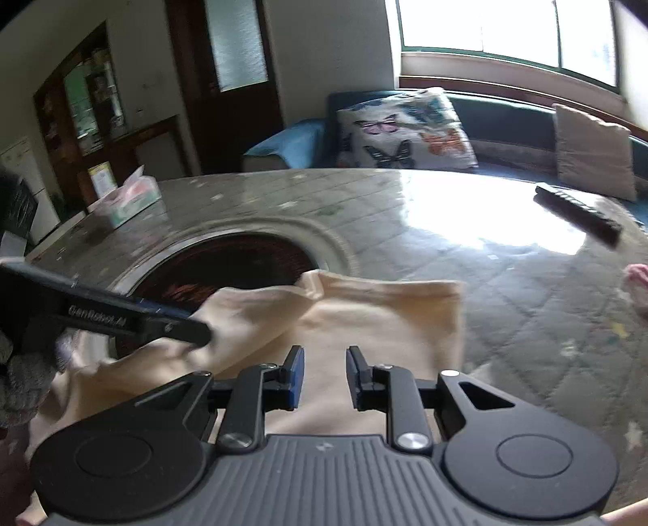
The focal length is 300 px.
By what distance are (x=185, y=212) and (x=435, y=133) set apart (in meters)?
1.25

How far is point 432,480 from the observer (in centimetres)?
4.3

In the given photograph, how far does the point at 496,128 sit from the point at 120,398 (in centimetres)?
183.6

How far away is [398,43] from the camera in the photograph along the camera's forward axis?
1656mm

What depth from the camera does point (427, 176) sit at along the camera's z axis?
0.44 meters

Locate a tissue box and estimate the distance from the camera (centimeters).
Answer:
(130,198), 46.8 centimeters

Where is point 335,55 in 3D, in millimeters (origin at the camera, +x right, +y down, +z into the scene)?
(68, -1397, 1465)

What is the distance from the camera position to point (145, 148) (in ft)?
7.39

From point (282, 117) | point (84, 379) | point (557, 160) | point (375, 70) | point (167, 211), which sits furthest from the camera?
point (282, 117)

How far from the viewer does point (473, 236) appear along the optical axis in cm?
30.1

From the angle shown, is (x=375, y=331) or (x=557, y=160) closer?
(x=375, y=331)

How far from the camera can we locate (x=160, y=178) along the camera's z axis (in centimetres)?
244.2

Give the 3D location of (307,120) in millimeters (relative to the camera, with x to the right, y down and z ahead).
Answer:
(-103, -993, 1657)

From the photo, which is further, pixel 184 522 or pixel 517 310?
pixel 517 310

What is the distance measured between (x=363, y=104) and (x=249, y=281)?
144.6cm

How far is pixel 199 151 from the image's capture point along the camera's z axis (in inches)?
87.16

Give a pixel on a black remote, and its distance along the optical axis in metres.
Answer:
(577, 215), 0.308 metres

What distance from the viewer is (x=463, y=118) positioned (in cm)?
134.3

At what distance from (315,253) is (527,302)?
0.21 meters
